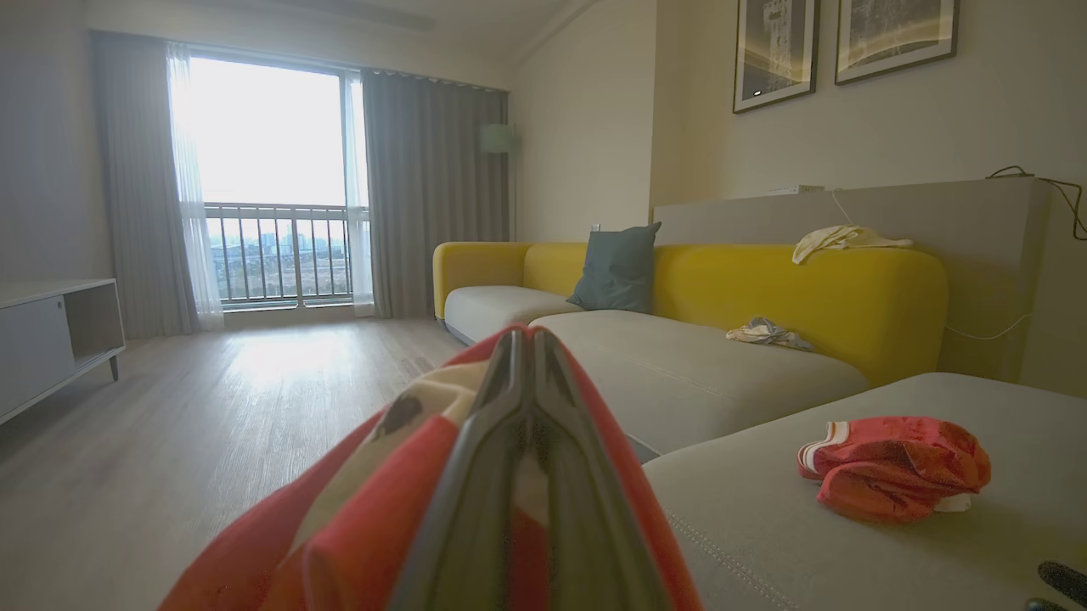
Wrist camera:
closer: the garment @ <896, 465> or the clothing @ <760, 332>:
garment
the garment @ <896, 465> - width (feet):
0.4
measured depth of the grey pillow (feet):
6.3
